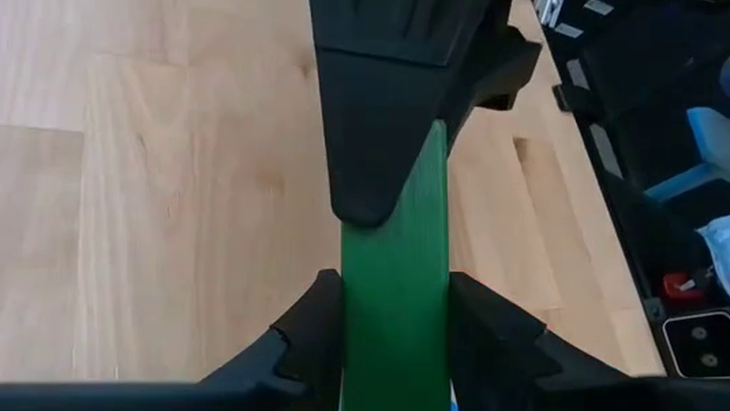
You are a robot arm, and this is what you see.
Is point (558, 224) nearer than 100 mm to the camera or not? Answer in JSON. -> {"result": false}
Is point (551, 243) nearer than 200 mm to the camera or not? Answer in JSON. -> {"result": false}
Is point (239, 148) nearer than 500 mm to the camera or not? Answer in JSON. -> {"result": true}
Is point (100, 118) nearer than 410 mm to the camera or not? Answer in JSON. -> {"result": true}
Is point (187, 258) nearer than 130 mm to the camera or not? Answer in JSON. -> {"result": false}
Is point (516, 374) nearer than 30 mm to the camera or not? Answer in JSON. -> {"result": false}
